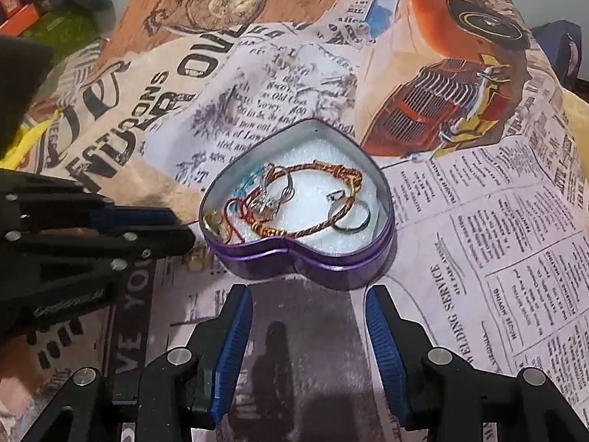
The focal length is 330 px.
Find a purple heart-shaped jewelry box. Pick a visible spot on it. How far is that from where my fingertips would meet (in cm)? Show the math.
Where the fingertips would meet: at (308, 304), depth ≈ 12.9 cm
Purple heart-shaped jewelry box: at (269, 257), depth ≈ 15.9 cm
Ahead = object depth - fingertip depth = 15.9 - 12.9 = 3.0 cm
Right of the fingertips ≈ -1.9 cm
Down from the fingertips ≈ -1.6 cm
Total distance = √(ahead² + right² + down²) = √(3.0² + (-1.9)² + (-1.6)²) = 3.9 cm
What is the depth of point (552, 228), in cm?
15.9
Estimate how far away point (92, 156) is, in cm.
20.7
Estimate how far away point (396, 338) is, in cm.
8.5
